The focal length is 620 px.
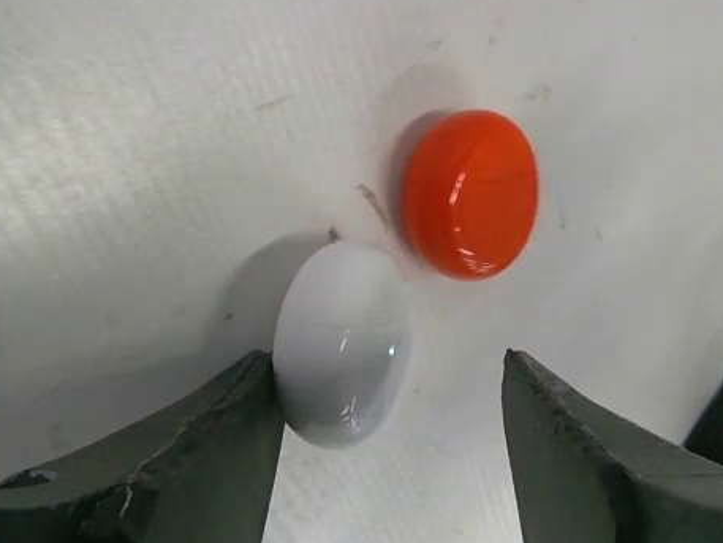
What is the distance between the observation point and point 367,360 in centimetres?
13.2

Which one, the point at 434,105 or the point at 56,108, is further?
the point at 434,105

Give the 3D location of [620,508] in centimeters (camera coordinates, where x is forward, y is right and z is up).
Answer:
(6.7, 2.9, -2.7)

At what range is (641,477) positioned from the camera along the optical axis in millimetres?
71

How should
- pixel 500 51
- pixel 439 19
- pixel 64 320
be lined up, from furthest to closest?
pixel 500 51 → pixel 439 19 → pixel 64 320

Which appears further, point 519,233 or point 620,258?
point 620,258

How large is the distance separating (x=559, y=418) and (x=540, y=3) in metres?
0.163

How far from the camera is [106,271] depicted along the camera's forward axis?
0.125 metres

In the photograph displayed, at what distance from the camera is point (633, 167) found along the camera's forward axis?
0.270 meters

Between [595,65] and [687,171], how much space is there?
0.109m

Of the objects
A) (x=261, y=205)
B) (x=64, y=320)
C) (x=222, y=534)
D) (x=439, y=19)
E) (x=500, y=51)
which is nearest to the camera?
(x=222, y=534)

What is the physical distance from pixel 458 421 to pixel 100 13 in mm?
157

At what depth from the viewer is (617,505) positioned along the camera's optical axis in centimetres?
6.8

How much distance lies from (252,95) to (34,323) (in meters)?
0.066

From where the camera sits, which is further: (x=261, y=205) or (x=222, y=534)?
(x=261, y=205)

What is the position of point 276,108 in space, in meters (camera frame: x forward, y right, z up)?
(0.146, -0.020, 0.038)

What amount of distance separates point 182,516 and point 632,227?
249mm

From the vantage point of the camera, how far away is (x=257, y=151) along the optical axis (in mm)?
145

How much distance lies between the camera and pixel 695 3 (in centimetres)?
29.2

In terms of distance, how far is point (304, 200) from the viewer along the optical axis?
0.155m

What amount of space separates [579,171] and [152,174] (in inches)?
6.72

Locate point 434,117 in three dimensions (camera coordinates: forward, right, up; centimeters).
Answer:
(18.2, 2.1, 4.5)

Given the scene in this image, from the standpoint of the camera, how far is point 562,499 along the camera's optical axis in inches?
3.57
